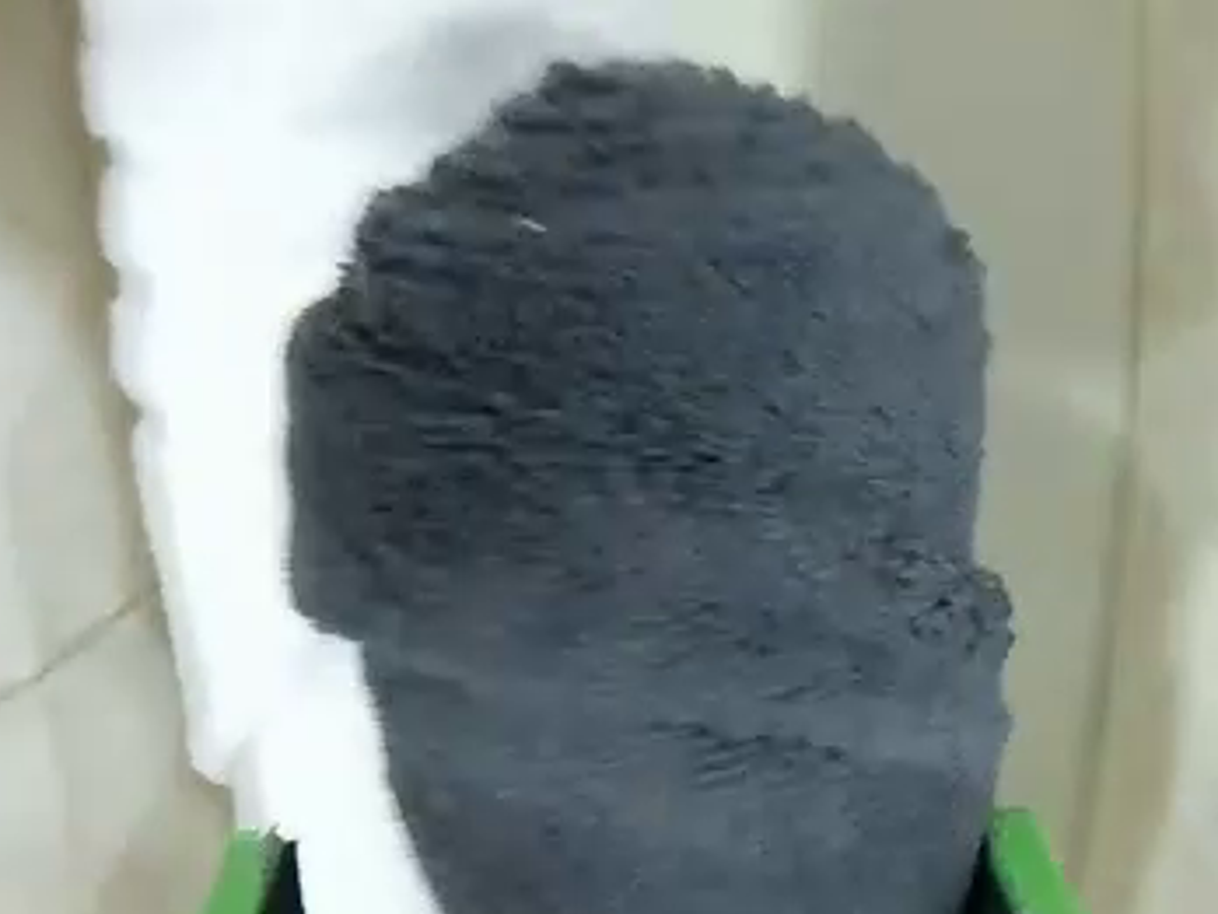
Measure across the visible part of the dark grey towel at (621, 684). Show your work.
Real size ≈ 5.8 cm
Opposite edges: (372, 684), (999, 684)
Size in the image = 999 - 372 = 627 px
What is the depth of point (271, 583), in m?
0.173
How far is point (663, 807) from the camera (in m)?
0.106
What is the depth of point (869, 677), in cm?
10.7
